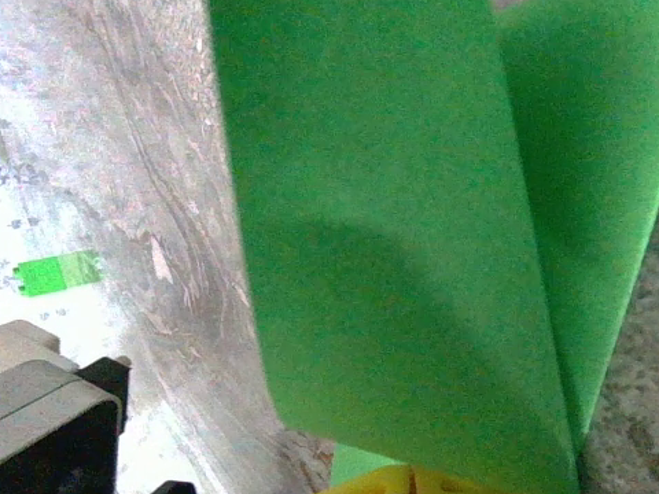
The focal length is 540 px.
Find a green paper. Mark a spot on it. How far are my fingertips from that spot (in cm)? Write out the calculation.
Where the fingertips would meet: at (415, 487), depth ~ 9.3 cm
Green paper: at (390, 250), depth ~ 6.0 cm
Forward = object depth - fingertip depth = 6.0 - 9.3 = -3.3 cm
Right of the fingertips ~ -0.3 cm
Down from the fingertips ~ -3.9 cm
Distance = sqrt(forward**2 + right**2 + down**2) = sqrt((-3.3)**2 + (-0.3)**2 + (-3.9)**2) = 5.1 cm
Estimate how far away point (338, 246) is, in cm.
6.1
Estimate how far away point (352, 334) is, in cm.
6.6
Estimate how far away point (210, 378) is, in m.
0.191
